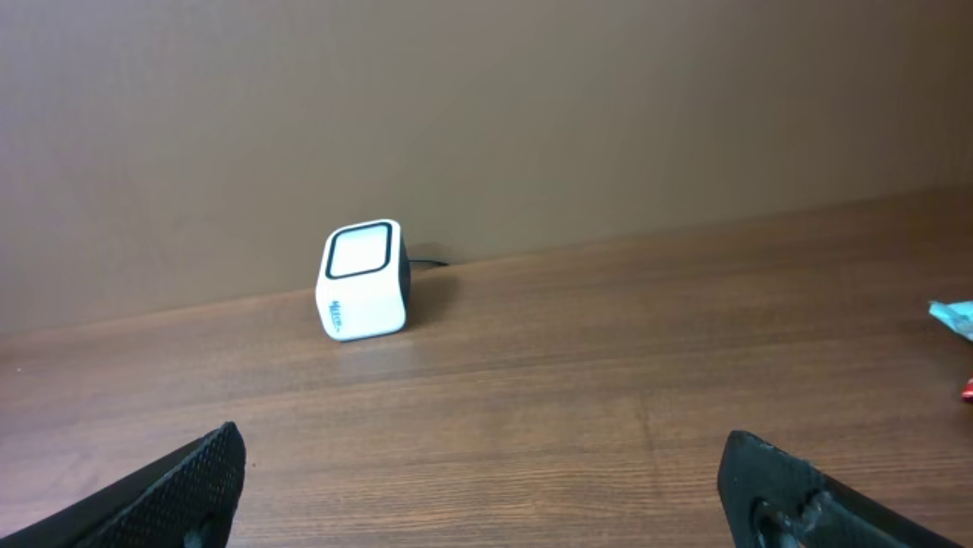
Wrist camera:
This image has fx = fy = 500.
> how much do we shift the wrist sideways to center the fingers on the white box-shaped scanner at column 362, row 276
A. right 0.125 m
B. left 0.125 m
B.
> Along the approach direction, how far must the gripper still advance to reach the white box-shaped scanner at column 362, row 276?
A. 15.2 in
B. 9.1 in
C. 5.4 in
A.
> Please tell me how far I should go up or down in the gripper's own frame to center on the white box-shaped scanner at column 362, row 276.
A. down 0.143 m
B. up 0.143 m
A.
